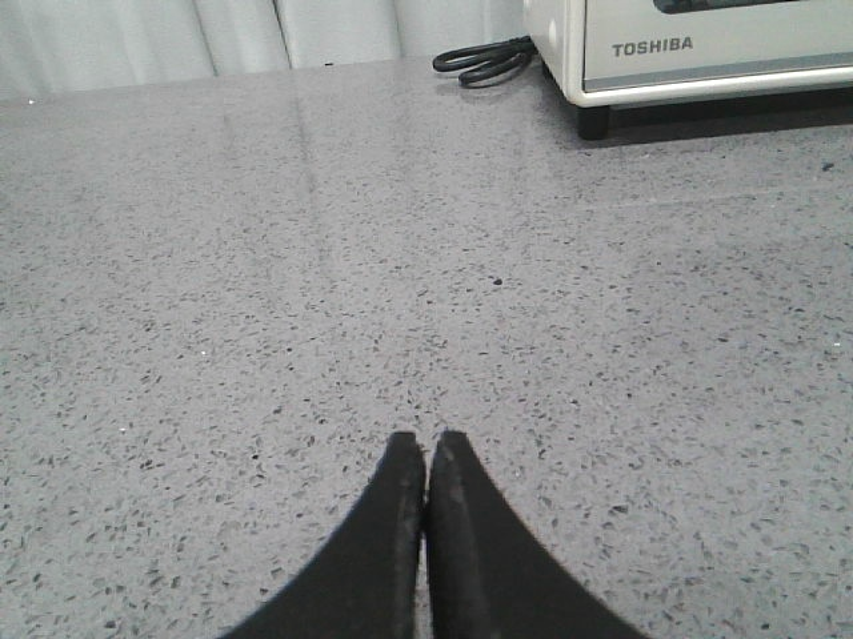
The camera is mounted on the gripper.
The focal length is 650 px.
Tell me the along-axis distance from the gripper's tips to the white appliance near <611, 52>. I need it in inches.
Approximately 10.7 inches.
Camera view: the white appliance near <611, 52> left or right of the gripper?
Right.
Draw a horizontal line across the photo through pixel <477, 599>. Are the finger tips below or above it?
Above.
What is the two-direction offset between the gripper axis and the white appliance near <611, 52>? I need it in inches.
4.0 inches to the right and 2.7 inches up.
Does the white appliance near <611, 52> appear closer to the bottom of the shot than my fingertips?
No.
